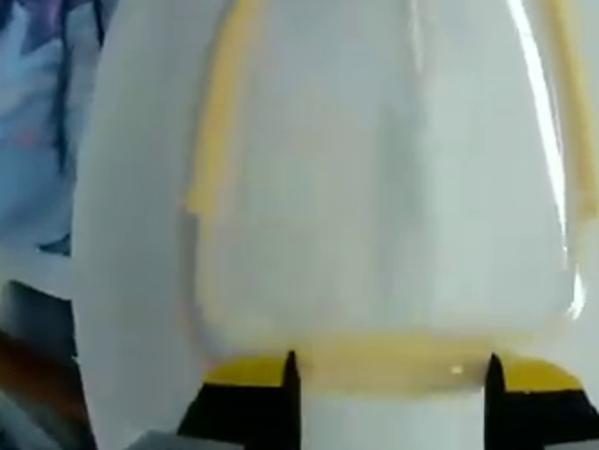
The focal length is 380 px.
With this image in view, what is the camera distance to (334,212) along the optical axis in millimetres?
200

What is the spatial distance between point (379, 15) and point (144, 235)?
0.215 meters

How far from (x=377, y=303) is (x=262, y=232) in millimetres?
72

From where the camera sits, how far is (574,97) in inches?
9.35

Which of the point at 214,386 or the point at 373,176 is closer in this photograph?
the point at 214,386

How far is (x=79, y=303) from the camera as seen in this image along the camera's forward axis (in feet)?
0.776

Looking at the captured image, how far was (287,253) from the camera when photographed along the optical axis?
7.92 inches

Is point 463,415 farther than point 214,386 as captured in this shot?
Yes

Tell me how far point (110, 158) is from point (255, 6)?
15.2 cm

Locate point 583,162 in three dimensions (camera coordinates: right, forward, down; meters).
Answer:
(0.219, 0.230, -0.047)

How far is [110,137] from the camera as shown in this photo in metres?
0.251

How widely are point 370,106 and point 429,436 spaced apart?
0.706ft

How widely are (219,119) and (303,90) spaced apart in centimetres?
6.0

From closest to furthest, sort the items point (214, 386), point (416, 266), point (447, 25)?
point (214, 386) < point (416, 266) < point (447, 25)

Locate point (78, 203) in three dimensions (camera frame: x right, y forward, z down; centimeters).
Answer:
(-16.7, 24.6, -1.1)

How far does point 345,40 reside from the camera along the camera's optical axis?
0.724 feet

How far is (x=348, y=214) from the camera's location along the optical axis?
199 mm

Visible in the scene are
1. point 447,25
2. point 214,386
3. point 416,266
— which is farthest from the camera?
point 447,25

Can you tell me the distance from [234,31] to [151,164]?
0.113m

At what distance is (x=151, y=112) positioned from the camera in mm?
251

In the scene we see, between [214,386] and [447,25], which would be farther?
[447,25]

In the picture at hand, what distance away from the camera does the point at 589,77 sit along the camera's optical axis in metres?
0.239

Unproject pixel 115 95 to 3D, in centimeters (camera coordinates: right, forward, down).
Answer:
(-14.7, 25.5, -9.2)
